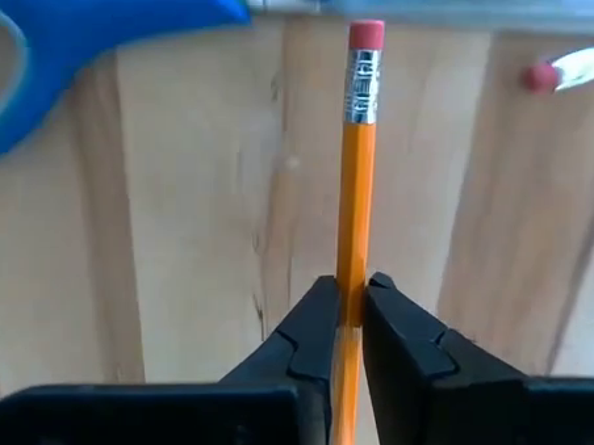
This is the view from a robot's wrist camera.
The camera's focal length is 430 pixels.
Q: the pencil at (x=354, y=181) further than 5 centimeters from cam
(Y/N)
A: Y
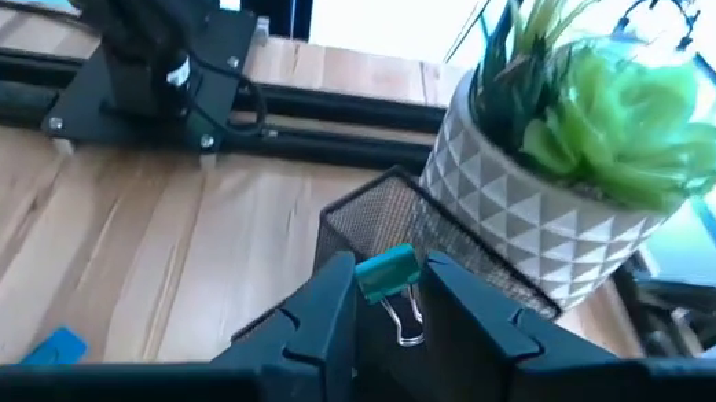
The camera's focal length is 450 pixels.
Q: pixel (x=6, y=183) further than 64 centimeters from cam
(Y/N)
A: N
